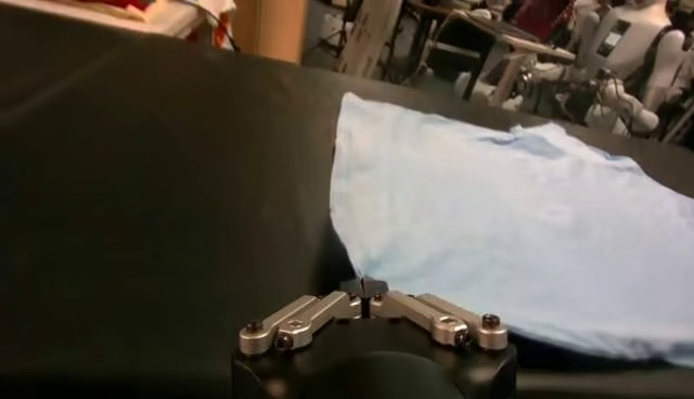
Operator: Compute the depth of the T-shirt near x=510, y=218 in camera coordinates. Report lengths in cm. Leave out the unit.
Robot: 40.1
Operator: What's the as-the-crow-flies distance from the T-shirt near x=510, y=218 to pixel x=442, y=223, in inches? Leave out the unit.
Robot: 3.6
